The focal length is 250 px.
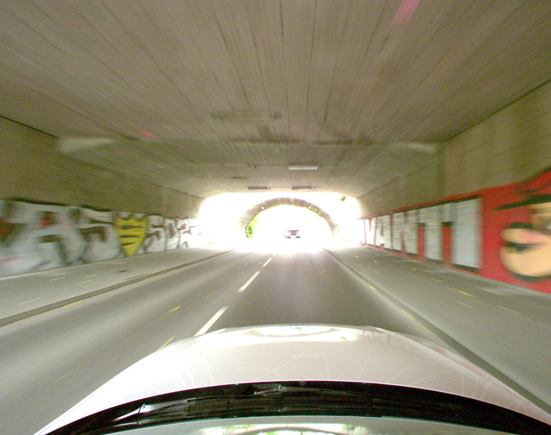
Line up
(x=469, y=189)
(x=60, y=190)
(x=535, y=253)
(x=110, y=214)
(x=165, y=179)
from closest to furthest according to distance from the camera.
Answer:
(x=535, y=253) → (x=469, y=189) → (x=60, y=190) → (x=110, y=214) → (x=165, y=179)

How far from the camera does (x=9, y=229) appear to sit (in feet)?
26.5

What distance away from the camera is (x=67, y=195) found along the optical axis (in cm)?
991

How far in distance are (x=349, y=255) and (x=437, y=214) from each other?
16.5ft

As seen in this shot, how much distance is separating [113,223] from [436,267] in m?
13.9

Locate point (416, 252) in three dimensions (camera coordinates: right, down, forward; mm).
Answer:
(6545, 1623, 10958)

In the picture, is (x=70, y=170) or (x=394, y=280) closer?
(x=394, y=280)

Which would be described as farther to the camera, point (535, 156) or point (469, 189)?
point (469, 189)

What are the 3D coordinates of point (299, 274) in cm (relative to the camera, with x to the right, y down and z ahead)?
(84, 194, 837)

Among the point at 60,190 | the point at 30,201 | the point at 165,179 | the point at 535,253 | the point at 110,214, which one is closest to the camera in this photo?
the point at 535,253

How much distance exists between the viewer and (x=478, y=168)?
720cm

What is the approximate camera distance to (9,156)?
8115mm

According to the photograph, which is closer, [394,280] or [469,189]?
[394,280]

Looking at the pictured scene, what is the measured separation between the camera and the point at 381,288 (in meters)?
5.87

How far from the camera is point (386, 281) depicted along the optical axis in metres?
6.51

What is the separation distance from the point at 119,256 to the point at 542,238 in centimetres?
1536

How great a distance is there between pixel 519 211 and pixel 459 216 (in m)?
2.29

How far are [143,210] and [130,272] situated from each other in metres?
6.22

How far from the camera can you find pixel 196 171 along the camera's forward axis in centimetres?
1484

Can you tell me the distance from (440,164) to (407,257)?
15.3 feet

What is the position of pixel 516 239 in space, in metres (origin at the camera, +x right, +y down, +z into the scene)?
(6.07, 0.55, 5.76)

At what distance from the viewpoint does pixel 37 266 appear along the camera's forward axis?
28.9 ft

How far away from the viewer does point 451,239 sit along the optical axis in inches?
330
